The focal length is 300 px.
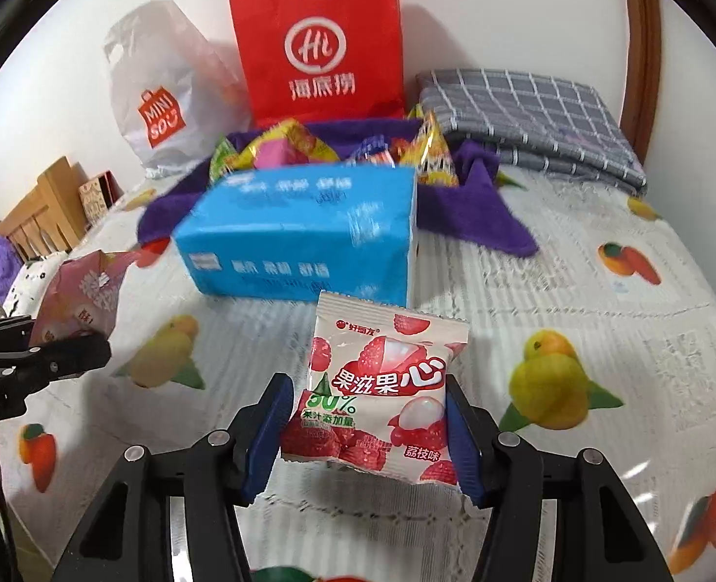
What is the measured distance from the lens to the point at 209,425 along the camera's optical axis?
13.5 centimetres

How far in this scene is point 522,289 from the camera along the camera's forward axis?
0.183 metres

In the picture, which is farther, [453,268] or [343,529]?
[453,268]

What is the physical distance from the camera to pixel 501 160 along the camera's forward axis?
30.4 centimetres

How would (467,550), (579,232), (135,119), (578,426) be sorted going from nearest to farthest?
(467,550) → (578,426) → (579,232) → (135,119)

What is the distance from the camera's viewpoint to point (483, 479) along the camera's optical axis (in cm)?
5.9

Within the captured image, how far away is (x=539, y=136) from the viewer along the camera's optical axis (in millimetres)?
274

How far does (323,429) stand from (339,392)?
1.6 cm

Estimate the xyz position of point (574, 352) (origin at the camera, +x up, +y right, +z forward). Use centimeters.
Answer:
(-3.5, 12.9, 14.3)

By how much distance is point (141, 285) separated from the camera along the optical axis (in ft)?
0.741

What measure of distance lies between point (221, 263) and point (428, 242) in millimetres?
149

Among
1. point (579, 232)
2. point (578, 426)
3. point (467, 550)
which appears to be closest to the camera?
point (467, 550)

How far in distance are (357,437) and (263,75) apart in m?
0.456

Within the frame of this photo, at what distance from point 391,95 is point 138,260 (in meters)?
0.374

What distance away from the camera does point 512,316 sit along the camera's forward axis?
0.552 feet

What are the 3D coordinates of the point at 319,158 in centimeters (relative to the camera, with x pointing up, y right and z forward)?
(13.8, -4.0, 28.9)

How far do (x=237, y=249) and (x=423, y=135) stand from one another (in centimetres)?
19.9

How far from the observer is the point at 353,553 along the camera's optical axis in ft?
0.296

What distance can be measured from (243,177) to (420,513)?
23.6cm

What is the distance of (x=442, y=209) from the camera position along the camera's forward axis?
0.217 meters

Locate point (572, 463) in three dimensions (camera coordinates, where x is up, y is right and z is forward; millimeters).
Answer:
(-48, 61, 59)

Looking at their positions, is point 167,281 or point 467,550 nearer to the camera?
point 467,550

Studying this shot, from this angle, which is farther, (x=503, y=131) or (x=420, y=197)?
(x=503, y=131)
